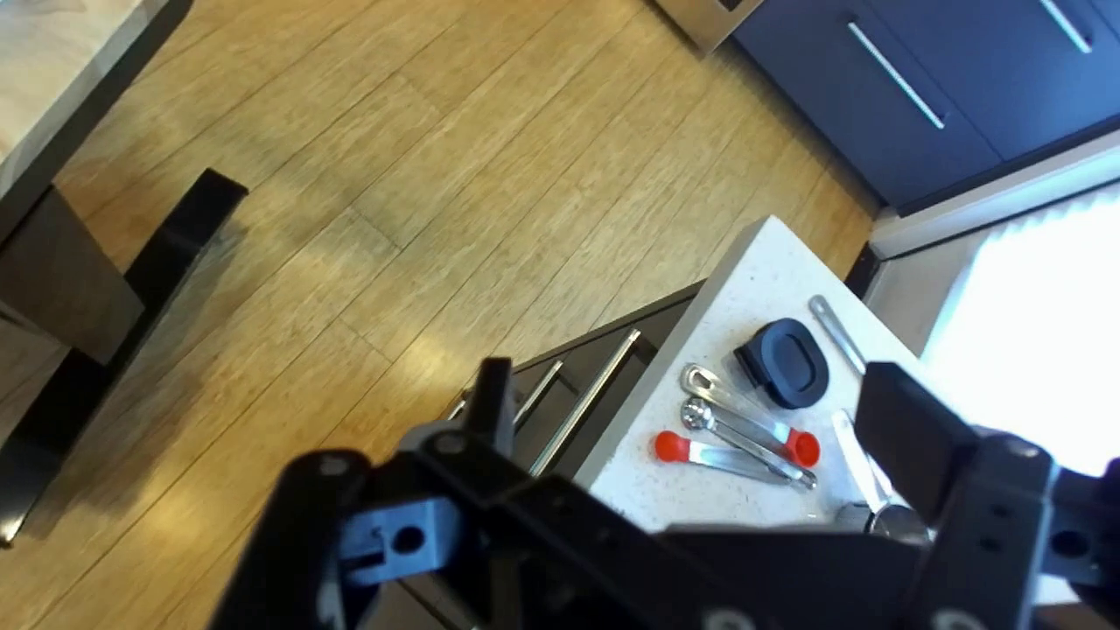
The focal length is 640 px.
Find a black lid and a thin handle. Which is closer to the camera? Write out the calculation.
Black lid: at (780, 357), depth ~ 44.2 cm
Thin handle: at (853, 27), depth ~ 145.8 cm
Depths: 44.2 < 145.8
Closer to the camera: black lid
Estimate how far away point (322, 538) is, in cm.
9.1
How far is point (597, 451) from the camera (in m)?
0.405
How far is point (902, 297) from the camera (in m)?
1.632
